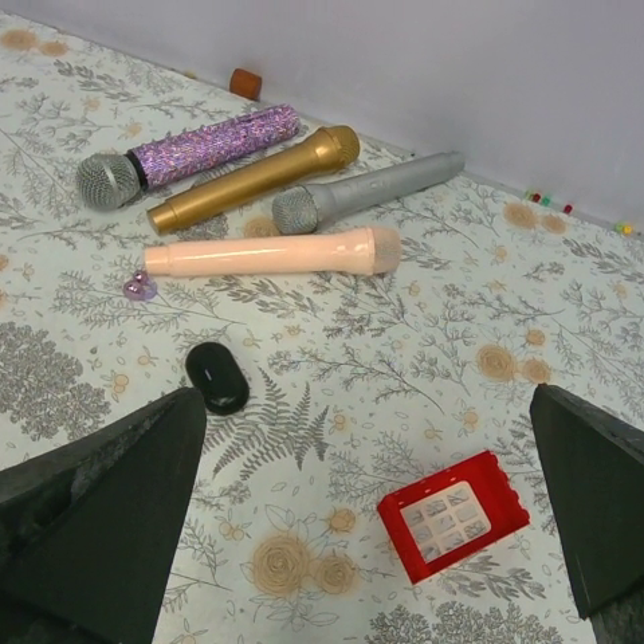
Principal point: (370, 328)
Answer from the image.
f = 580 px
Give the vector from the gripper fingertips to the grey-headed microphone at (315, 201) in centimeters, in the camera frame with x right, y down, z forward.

(-5.2, -14.0, 40.9)

